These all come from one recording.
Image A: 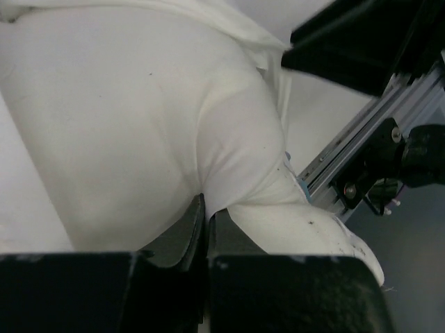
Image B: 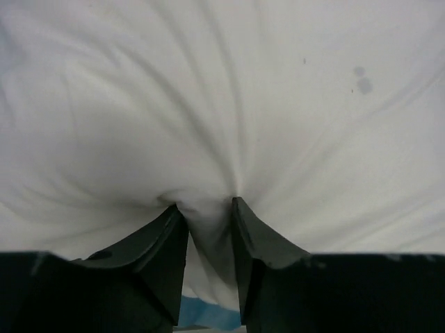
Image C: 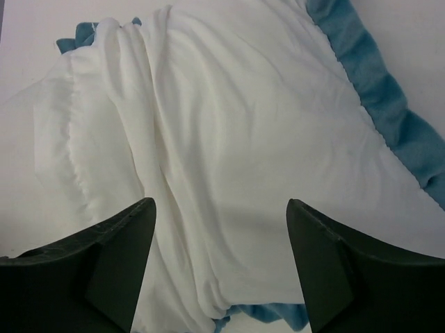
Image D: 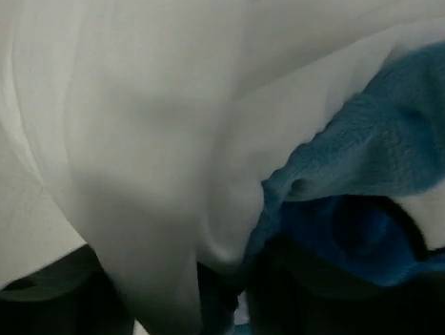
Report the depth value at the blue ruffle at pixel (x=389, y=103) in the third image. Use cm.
24.1
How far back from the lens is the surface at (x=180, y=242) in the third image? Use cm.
21.6
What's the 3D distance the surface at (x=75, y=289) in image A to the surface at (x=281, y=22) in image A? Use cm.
47.2
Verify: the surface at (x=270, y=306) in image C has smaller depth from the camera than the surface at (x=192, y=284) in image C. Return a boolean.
false
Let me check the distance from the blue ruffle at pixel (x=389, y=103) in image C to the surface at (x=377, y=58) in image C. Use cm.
4.4
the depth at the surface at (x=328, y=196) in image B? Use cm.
16.4
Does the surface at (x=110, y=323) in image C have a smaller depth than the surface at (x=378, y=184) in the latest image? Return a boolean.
true
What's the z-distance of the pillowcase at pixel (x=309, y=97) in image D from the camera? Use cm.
12.2
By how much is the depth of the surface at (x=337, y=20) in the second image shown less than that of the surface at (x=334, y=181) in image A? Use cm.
31.8
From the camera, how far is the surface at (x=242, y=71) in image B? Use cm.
13.6
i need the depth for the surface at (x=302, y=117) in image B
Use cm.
14.7
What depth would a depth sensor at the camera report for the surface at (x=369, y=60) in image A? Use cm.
20.2
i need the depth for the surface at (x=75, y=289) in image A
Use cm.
3.1
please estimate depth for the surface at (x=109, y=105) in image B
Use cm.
12.1
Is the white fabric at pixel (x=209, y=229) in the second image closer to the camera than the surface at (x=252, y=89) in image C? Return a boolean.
true
